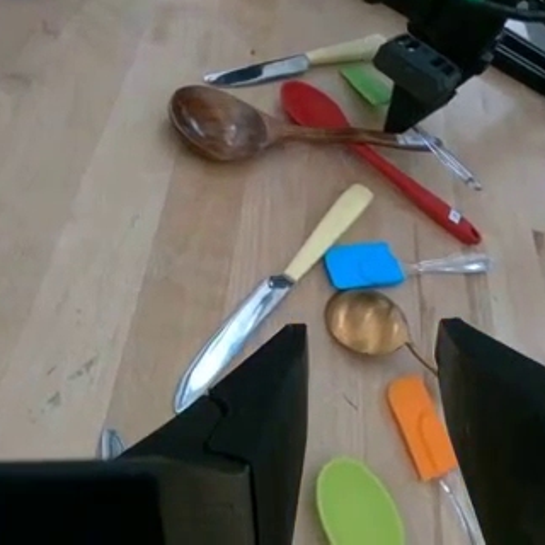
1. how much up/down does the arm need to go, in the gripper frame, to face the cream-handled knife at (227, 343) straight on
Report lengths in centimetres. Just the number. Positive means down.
9.7
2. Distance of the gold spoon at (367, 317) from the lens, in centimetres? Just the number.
34.9
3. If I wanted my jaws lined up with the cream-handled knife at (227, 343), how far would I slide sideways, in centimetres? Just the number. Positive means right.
-5.9
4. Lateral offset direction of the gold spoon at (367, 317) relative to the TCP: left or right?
right
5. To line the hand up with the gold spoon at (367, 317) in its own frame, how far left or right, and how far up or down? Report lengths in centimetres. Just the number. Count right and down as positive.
2.1, 10.7
